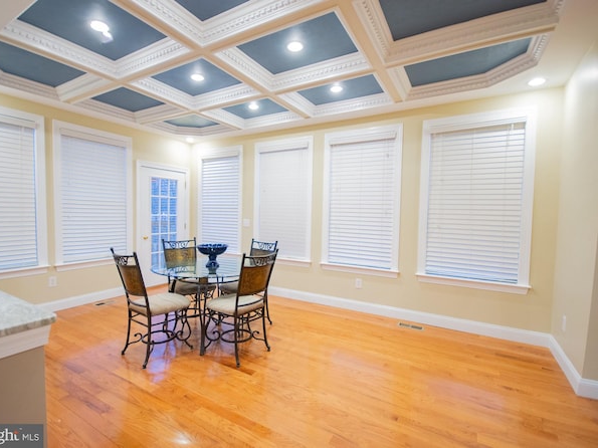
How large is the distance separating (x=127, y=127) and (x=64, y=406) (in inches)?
150

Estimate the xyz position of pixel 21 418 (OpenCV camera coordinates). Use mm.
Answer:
(-1063, 745, 1099)

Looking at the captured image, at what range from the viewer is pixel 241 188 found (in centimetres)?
489

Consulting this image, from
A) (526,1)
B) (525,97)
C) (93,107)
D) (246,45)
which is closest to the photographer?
(526,1)

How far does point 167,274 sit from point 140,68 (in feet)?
6.30

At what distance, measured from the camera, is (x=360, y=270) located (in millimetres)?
3944

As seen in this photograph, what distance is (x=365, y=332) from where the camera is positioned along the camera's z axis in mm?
3276

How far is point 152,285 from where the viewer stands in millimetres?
4854

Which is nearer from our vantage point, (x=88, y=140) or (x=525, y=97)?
(x=525, y=97)

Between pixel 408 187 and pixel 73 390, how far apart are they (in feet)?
12.3

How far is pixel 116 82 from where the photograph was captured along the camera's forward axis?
291 centimetres

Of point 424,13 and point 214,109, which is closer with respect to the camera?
point 424,13

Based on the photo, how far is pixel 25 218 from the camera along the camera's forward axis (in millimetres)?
3434

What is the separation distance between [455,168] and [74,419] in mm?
4033

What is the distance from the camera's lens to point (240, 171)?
192 inches

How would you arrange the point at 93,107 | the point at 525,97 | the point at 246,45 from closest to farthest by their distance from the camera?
the point at 246,45 → the point at 525,97 → the point at 93,107

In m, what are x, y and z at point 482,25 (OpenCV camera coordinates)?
(1.33, -1.44, 2.16)

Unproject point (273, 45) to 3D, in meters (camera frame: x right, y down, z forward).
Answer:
(-0.21, -1.50, 2.47)

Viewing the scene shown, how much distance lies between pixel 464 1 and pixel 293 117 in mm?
2387

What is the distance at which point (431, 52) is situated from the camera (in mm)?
2358

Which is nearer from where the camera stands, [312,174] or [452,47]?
[452,47]

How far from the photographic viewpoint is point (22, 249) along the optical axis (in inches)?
135

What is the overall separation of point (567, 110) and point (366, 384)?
3097 millimetres
